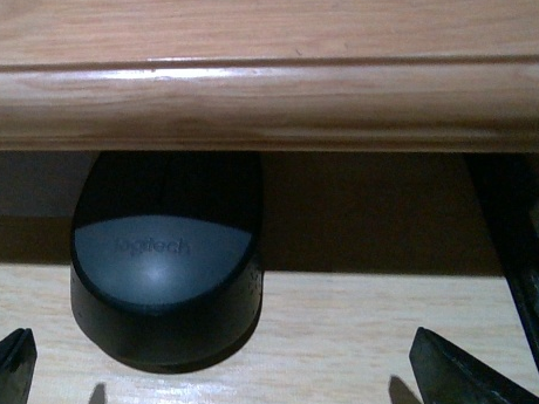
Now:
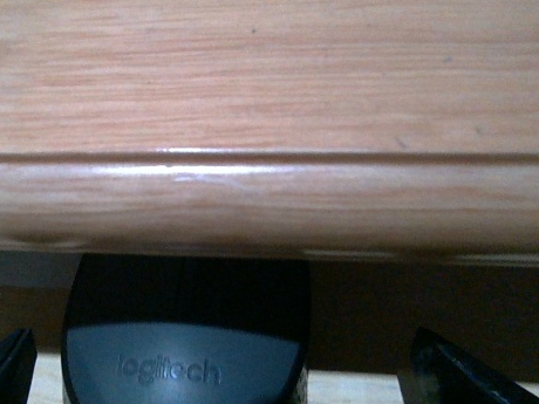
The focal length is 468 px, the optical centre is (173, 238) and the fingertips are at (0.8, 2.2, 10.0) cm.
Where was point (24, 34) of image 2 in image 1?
out of view
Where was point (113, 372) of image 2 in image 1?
[111, 250]
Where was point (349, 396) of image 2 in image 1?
[296, 288]
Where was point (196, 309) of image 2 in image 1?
[175, 205]
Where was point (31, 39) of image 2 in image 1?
out of view
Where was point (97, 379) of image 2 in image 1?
[99, 256]
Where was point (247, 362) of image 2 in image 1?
[212, 241]
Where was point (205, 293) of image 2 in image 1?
[183, 194]
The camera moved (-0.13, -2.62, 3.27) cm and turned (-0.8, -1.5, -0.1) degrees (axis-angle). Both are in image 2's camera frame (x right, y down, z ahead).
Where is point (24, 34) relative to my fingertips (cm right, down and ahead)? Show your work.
In image 1: out of view, so can't triangulate
Depth ≈ 8.2 cm
Right of the camera = (x - centre x) * depth / focal length = (24 - 173) * 8.2 / 468 = -2.6 cm
Down from the camera = (y - centre y) * depth / focal length = (34 - 238) * 8.2 / 468 = -3.6 cm
From the fingertips = (right, down, depth) - fingertips = (-2.6, -3.6, 8.2) - (0.8, 2.2, 10.0) = (-3.4, -5.8, -1.8) cm
Between the fingers? no
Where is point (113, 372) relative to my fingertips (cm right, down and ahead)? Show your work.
In image 1: (111, 250)
Lens distortion: small
Without the rotation = (111, 250) rotated by (0.8, 1.5, 0.1) degrees = (123, 243)
Shift in y = 243 - 372 = -129 px
Pixels from centre = 243 - 238 = 5 px
Depth = (focal length * move down - pixels from centre * move ahead) / shift = (468 * (-2.62) - 5 * 3.27) / (-129) = (-1226.16 - 16.35) / (-129) = -1242.51 / (-129) = 9.6 cm
Right of the camera = (x - centre x) * depth / focal length = (113 - 173) * 9.6 / 468 = -1.2 cm
Down from the camera = (y - centre y) * depth / focal length = (372 - 238) * 9.6 / 468 = 2.7 cm
From the fingertips = (right, down, depth) - fingertips = (-1.2, 2.7, 9.6) - (0.8, 2.2, 10.0) = (-2.0, 0.5, -0.4) cm
Between the fingers? maybe
